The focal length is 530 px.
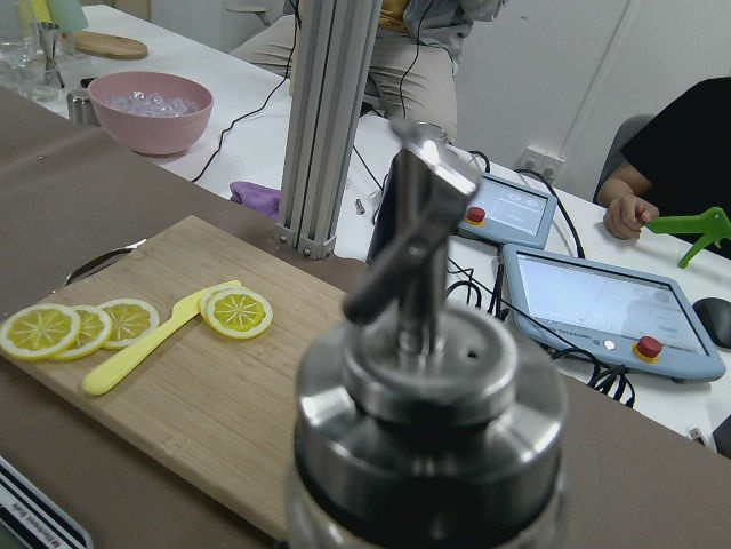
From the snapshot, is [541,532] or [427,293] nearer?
[427,293]

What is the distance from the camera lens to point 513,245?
860 mm

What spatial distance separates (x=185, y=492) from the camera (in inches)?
14.50

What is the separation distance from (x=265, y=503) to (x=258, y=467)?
0.028m

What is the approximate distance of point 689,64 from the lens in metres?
1.946

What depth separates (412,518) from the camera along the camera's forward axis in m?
0.157

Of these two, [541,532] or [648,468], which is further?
[648,468]

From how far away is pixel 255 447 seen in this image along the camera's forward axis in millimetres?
387

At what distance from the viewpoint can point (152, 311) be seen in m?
0.465

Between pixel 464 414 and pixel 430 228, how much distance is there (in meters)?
0.056

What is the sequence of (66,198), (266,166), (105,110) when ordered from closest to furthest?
(66,198) < (105,110) < (266,166)

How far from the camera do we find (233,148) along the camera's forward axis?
1.001 metres

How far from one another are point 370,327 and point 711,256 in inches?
43.53

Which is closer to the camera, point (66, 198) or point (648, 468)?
point (648, 468)

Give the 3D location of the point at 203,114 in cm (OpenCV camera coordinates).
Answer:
(-27.1, -26.2, 87.9)

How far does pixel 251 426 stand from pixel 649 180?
1.162 meters

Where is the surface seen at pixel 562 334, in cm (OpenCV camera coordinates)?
(26.2, 8.3, 70.8)

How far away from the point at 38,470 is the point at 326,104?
1.230ft

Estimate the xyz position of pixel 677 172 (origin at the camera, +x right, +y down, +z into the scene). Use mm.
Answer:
(699, -226, 1185)

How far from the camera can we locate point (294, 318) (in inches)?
19.70

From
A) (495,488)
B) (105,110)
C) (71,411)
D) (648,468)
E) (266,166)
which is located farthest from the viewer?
(266,166)

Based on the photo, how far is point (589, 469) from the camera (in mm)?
455

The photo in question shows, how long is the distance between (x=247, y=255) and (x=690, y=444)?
47.4cm
